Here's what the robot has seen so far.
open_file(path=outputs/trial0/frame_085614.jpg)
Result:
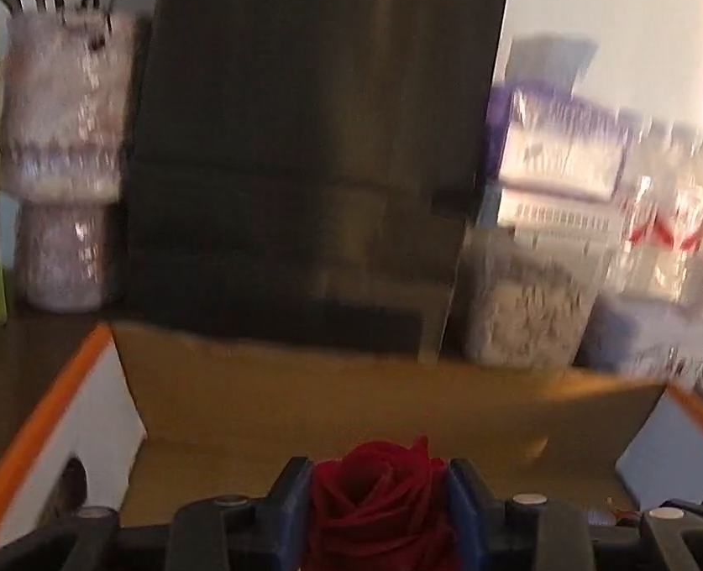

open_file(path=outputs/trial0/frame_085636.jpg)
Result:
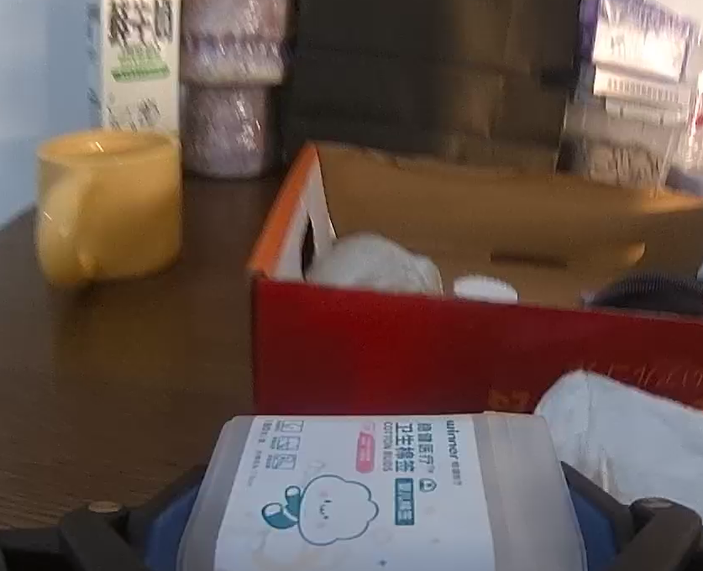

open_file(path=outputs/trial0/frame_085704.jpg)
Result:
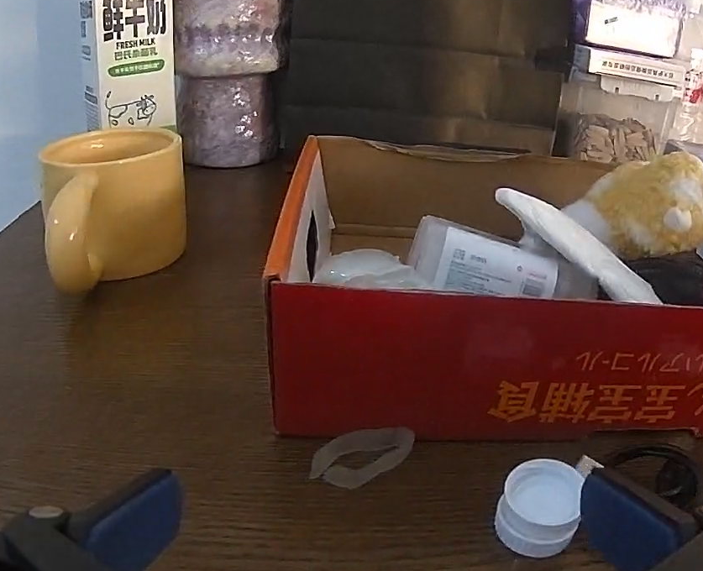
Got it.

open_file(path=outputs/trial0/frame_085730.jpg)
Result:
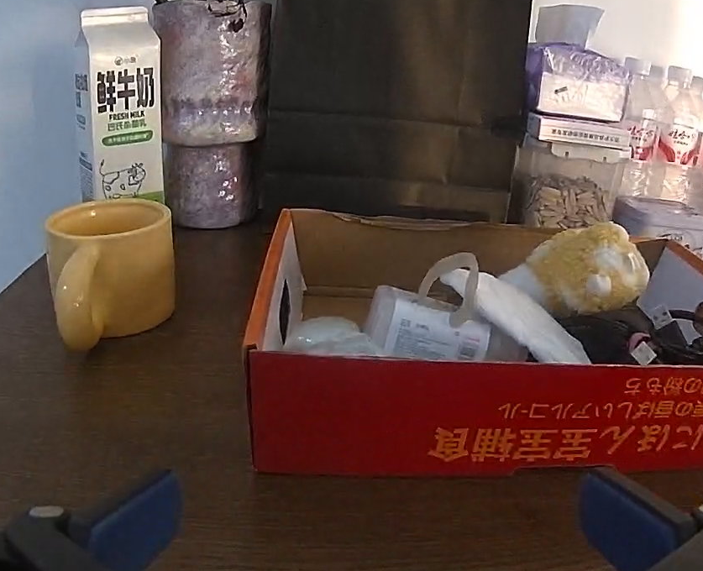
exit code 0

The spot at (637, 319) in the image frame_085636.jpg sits 21 centimeters from the camera.
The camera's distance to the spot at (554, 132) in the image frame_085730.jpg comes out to 57 centimeters.
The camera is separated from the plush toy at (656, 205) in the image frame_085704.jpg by 30 centimeters.
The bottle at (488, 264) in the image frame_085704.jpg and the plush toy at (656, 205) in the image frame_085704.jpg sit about 11 centimeters from each other.
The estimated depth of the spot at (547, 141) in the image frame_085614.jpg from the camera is 42 centimeters.
